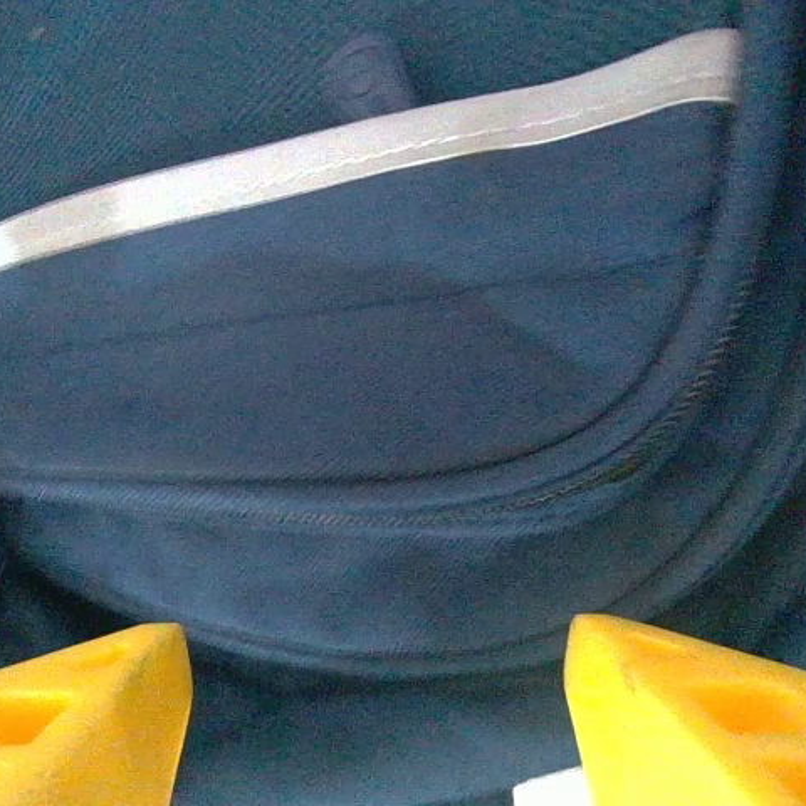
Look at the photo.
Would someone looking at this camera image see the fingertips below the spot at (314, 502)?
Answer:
Yes.
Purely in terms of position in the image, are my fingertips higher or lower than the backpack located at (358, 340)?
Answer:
The fingertips are lower in the image.
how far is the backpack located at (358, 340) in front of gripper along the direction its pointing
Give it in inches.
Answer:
About 1.4 in, forward only.
